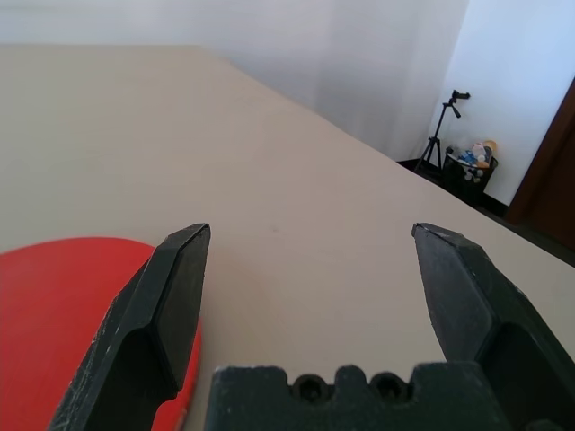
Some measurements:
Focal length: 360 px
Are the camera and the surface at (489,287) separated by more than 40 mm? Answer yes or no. Yes.
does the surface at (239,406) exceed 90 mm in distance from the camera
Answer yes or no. No.
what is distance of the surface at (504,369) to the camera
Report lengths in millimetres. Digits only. 77
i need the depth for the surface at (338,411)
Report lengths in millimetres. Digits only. 56
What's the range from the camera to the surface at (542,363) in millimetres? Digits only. 68
